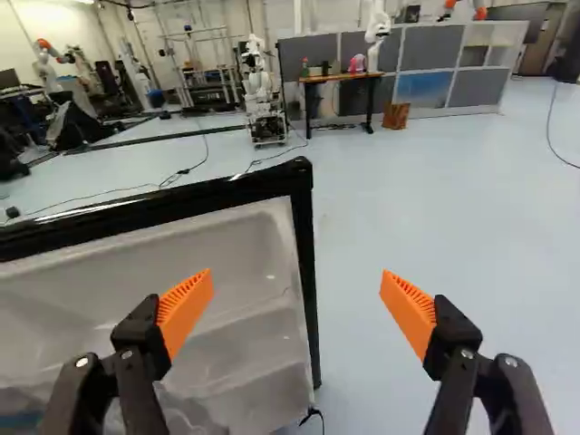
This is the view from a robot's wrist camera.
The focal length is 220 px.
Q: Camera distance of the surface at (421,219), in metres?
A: 1.46
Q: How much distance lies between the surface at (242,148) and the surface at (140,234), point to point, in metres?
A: 3.00
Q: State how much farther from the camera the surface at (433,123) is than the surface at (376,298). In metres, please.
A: 2.23
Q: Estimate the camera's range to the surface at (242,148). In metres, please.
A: 2.96
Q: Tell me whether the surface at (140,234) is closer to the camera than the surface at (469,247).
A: yes
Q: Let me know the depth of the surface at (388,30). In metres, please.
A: 2.38
